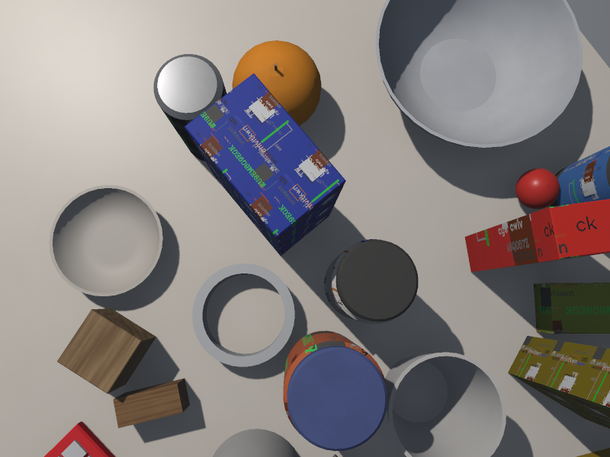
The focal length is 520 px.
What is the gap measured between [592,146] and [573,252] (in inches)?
9.72

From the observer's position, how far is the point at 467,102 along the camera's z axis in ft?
1.768

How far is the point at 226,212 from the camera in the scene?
0.521 m

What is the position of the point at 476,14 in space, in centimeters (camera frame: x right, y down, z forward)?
(17.7, -22.1, 54.0)

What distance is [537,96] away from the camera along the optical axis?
0.514 metres

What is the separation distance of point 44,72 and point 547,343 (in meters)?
0.552

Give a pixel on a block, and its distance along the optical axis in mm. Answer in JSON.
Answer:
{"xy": [151, 403], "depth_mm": 463}

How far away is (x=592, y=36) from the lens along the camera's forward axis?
1.489 metres

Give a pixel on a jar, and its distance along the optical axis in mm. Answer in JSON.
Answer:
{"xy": [333, 391], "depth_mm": 359}

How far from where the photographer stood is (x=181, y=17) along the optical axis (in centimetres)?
54.7

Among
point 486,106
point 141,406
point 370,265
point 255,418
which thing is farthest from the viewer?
point 486,106

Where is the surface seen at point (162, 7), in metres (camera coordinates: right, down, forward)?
(-0.149, -0.231, 0.548)

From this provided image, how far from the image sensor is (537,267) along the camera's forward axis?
0.522 m

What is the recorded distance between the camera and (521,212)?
529 mm

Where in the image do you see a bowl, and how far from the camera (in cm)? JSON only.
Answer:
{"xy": [479, 66], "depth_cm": 54.4}

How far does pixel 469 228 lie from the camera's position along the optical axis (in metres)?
0.526

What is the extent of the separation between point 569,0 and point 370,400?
155.2 cm

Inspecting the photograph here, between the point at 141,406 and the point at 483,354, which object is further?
the point at 483,354

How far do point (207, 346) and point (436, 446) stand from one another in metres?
0.217

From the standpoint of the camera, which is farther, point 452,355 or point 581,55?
point 581,55
